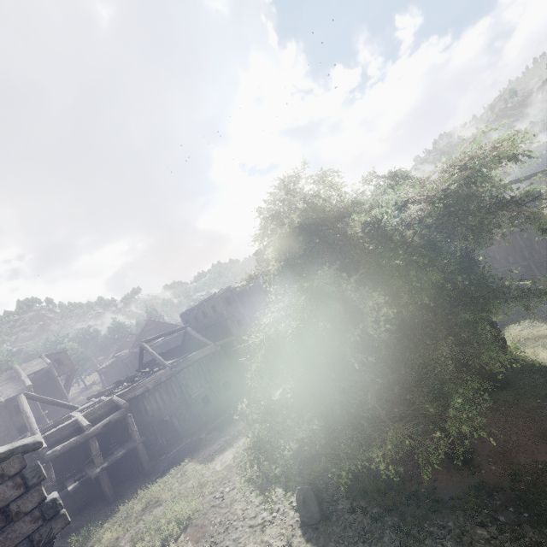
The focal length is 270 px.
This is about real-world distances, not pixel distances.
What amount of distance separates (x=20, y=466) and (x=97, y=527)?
38.3 ft

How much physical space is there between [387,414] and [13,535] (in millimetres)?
8316

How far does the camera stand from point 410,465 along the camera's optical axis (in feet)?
33.9

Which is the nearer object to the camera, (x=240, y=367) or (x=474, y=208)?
(x=474, y=208)

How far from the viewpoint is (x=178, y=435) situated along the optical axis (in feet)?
73.1

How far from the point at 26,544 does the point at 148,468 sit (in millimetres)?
14650

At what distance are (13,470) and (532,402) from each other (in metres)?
16.9

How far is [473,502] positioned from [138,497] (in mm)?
17020

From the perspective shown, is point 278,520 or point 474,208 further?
point 278,520

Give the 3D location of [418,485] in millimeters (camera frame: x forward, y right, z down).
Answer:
(9328, 4941, 7215)

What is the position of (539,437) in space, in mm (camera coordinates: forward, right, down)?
(9336, 9088, 5587)

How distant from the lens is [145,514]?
13.2m

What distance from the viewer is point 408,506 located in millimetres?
8727

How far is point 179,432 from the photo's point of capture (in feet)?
73.0

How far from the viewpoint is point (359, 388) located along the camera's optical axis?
6.43 meters

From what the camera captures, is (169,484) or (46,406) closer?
(169,484)

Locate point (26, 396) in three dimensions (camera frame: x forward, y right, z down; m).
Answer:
(21.03, -18.96, 9.43)

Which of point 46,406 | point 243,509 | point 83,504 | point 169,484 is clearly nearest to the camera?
point 243,509

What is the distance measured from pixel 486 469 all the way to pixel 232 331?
76.8ft

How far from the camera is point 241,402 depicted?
23.1m

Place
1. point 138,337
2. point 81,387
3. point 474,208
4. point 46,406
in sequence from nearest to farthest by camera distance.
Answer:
point 474,208 < point 46,406 < point 138,337 < point 81,387

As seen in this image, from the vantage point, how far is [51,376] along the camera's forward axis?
3241cm

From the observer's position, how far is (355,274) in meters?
5.80
